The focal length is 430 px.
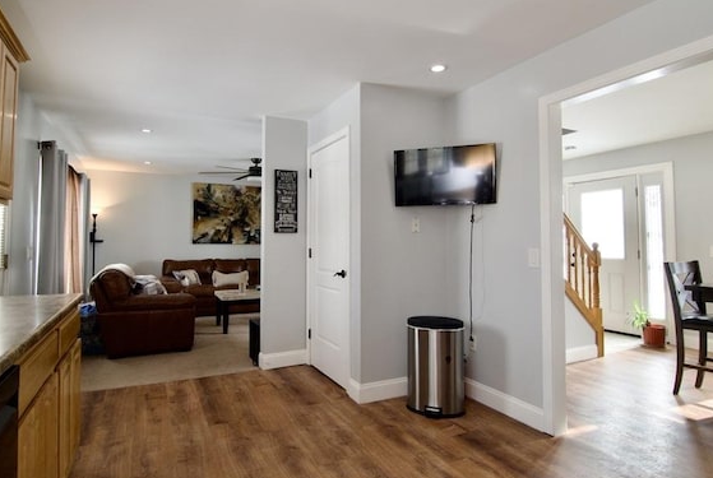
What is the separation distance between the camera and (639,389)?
3.56m

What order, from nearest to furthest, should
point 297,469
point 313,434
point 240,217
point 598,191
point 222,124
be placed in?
point 297,469
point 313,434
point 222,124
point 598,191
point 240,217

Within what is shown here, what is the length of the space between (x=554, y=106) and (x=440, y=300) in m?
1.64

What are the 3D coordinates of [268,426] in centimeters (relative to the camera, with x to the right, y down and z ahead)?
(-57, 120, 276)

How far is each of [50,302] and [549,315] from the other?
9.04ft

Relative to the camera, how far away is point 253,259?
25.5 ft

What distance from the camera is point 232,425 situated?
9.09ft

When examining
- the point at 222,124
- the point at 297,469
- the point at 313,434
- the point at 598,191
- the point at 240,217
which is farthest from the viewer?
the point at 240,217

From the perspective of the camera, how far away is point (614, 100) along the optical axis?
12.2ft

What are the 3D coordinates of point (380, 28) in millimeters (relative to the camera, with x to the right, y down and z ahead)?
(136, -1198, 2421)

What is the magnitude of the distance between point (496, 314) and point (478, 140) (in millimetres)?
1282

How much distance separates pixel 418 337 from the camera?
3.01m

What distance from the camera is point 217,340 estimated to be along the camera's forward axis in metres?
5.06

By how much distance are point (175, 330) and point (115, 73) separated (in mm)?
2613

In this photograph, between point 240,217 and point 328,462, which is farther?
point 240,217

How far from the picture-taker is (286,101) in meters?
3.64

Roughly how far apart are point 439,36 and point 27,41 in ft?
8.17

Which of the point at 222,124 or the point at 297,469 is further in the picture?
the point at 222,124

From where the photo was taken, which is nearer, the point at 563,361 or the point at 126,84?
the point at 563,361

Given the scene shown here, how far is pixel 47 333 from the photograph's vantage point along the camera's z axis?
5.24 ft

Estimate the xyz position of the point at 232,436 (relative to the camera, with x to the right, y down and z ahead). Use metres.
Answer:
(-0.75, 1.20, 2.61)

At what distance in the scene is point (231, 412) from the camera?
9.77 ft

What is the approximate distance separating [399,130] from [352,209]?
0.73 m
